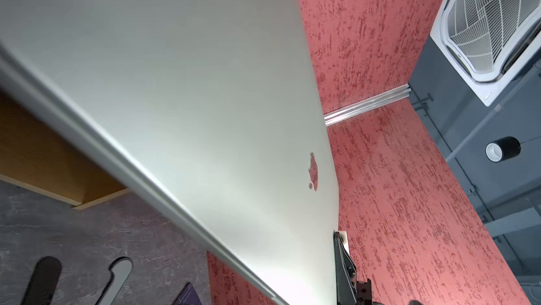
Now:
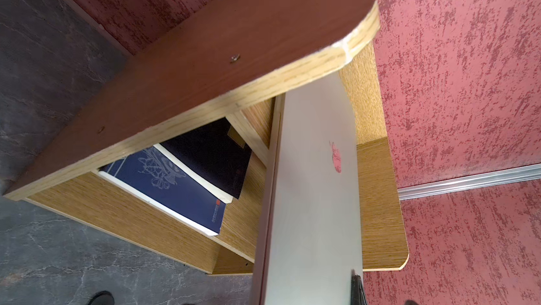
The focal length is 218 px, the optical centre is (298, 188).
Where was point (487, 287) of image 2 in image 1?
[363, 188]
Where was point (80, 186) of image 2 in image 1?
out of view
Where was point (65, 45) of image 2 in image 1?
out of view
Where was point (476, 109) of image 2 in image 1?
[333, 28]
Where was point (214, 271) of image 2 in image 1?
[76, 198]
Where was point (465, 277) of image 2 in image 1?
[348, 186]
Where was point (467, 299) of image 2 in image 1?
[351, 202]
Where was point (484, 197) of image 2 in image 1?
[354, 124]
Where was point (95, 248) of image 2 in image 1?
out of view
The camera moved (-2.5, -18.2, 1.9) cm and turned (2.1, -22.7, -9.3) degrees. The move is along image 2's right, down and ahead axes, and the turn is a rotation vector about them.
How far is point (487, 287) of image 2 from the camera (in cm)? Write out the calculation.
Match in image 1: (363, 188)
Lens distortion: small, but non-square pixels can throw off triangulation
Depth by eye ≈ 64.8 cm
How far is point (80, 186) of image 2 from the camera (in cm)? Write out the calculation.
Match in image 1: out of view, so can't triangulate
Depth by eye ≈ 28.7 cm
